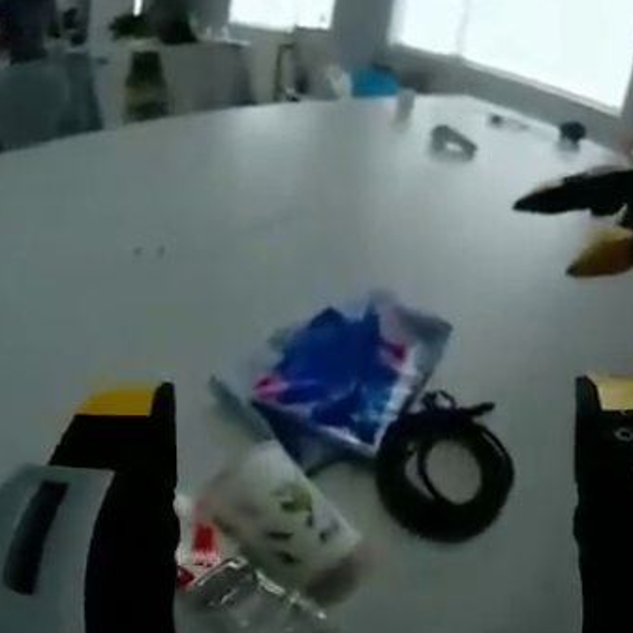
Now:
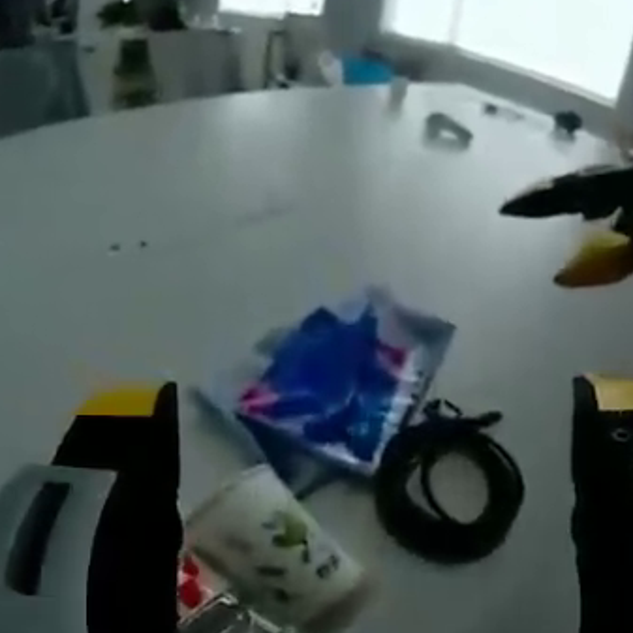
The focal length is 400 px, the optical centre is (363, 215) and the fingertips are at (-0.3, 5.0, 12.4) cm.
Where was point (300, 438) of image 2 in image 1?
[308, 421]
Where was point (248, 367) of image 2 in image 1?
[262, 360]
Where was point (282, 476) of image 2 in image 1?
[291, 453]
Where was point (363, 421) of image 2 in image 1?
[365, 409]
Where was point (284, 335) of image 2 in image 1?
[294, 332]
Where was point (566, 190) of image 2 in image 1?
[574, 189]
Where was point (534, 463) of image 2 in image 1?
[525, 451]
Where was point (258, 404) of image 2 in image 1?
[271, 391]
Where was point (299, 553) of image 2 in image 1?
[304, 518]
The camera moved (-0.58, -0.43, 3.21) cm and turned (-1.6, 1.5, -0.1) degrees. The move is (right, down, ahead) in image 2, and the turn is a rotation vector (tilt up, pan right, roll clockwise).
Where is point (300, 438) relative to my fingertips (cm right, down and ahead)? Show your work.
Same point in image 1: (308, 421)
Lens distortion: too large to triangulate
Depth by eye ≈ 22.3 cm
Right of the camera ≈ -4.0 cm
Down from the camera ≈ 14.1 cm
From the fingertips = (right, down, depth) − fingertips = (-4.0, 14.1, 22.3) − (-0.3, 5.0, 12.4) = (-3.7, 9.1, 9.9) cm
Would the fingertips close on that exact spot? no
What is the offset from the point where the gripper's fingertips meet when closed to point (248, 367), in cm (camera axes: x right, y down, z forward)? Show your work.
Same point in image 1: (262, 360)
Lens distortion: too large to triangulate
Depth by eye ≈ 29.1 cm
Right of the camera ≈ -9.1 cm
Down from the camera ≈ 12.0 cm
From the fingertips = (right, down, depth) − fingertips = (-9.1, 12.0, 29.1) − (-0.3, 5.0, 12.4) = (-8.8, 7.0, 16.7) cm
Would the fingertips close on that exact spot? no
